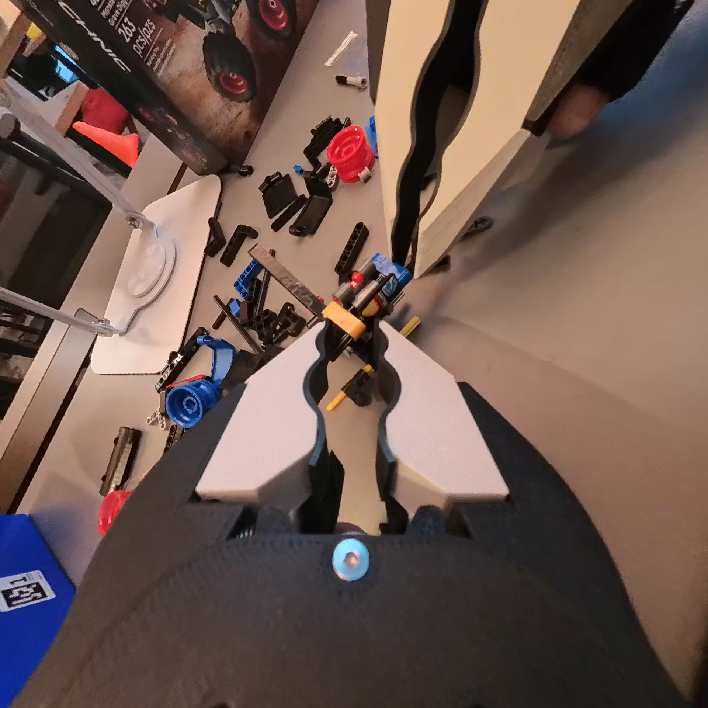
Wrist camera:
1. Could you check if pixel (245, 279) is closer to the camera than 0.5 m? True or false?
True
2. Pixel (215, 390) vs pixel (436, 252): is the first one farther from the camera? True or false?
True
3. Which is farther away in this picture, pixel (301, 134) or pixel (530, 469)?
Pixel (301, 134)
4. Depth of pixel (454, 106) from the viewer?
Around 0.125 m
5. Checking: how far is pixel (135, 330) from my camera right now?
Around 0.315 m
